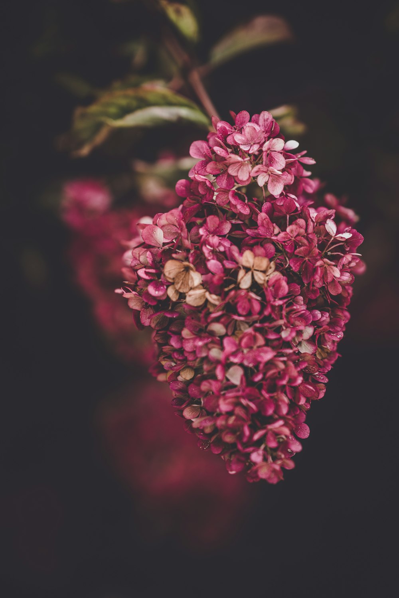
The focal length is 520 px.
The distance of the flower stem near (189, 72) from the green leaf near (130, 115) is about seven centimetres.
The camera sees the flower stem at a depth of thirty-one centimetres.
